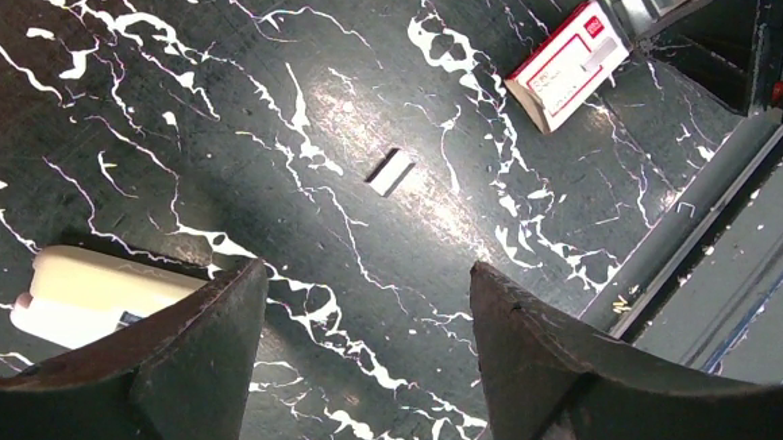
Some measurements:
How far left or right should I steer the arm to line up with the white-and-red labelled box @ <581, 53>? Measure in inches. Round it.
Approximately 5 in to the right.
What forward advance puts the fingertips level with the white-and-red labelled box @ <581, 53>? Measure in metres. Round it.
It's 0.18 m.
